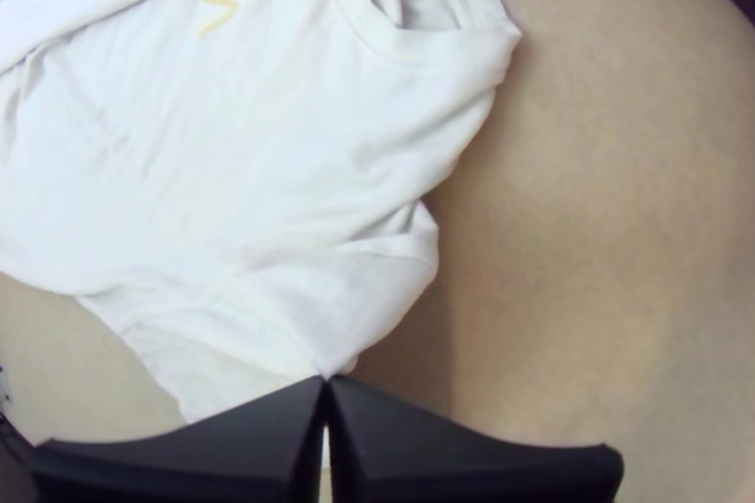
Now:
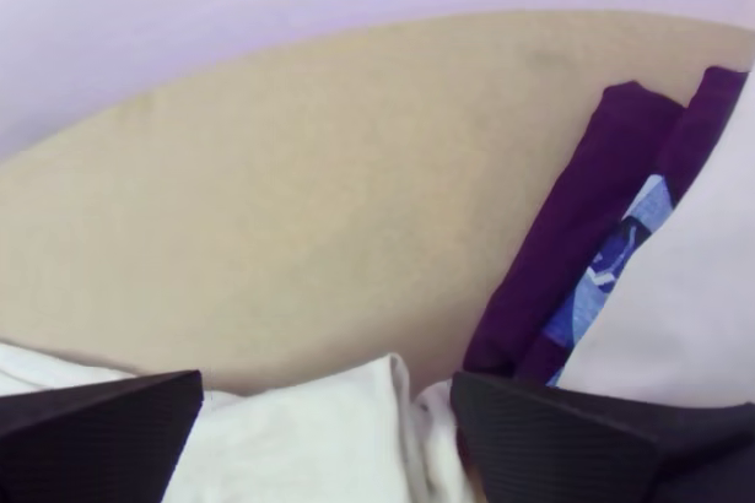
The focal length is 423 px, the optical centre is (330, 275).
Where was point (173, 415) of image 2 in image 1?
on the gripper
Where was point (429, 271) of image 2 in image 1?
out of view
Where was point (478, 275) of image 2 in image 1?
out of view
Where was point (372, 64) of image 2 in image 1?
out of view
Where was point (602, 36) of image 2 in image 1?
out of view
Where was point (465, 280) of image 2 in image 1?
out of view
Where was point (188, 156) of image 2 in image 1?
out of view
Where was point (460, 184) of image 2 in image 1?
out of view
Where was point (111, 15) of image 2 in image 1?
out of view
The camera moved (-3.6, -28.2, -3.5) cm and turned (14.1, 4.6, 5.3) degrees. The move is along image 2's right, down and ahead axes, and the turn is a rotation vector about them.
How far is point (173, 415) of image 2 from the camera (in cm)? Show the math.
Match in image 1: it moves with the camera, so can't triangulate
Depth by eye ≈ 8.8 cm
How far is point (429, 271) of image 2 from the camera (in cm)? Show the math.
Match in image 1: out of view, so can't triangulate
Depth by eye ≈ 23.0 cm
